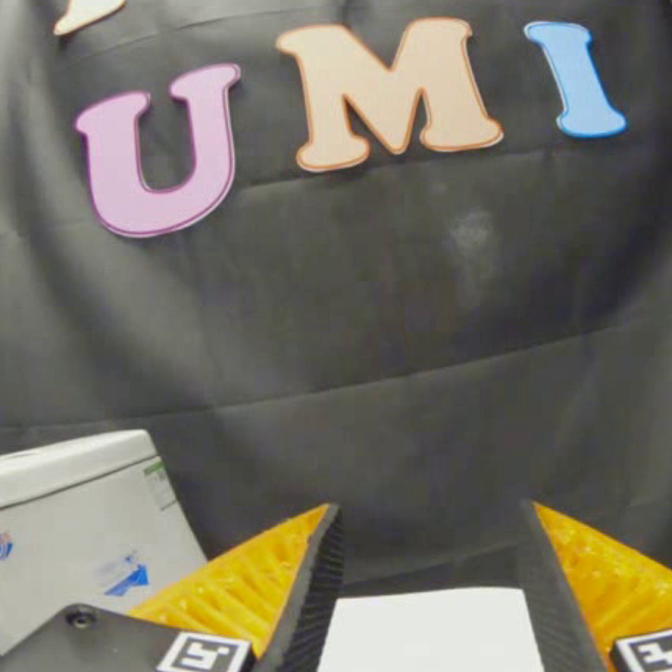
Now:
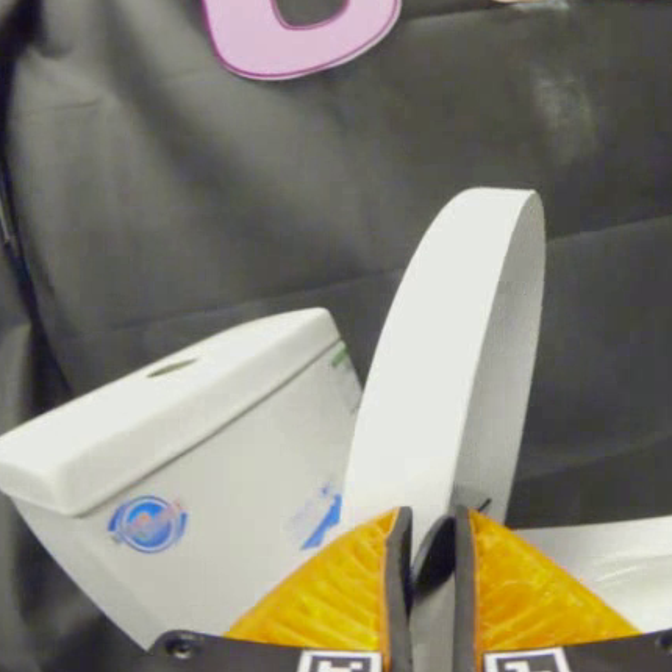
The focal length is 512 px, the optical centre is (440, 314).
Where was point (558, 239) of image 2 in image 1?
[360, 382]
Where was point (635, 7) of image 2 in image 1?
[444, 162]
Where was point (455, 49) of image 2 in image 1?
[280, 212]
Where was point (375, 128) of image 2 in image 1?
[208, 283]
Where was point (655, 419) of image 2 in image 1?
[470, 542]
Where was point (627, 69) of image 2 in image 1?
[428, 225]
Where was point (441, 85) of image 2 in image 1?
[263, 246]
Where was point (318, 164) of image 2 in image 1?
[162, 311]
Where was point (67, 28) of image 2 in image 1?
out of view
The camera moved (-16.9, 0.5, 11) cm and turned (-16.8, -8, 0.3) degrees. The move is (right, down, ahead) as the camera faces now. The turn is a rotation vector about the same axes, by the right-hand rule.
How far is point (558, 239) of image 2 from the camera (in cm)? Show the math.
Same point in image 1: (360, 382)
Lens distortion: too large to triangulate
Depth ≈ 65.8 cm
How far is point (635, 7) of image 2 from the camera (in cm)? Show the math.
Same point in image 1: (444, 162)
Lens distortion: too large to triangulate
Depth ≈ 55.2 cm
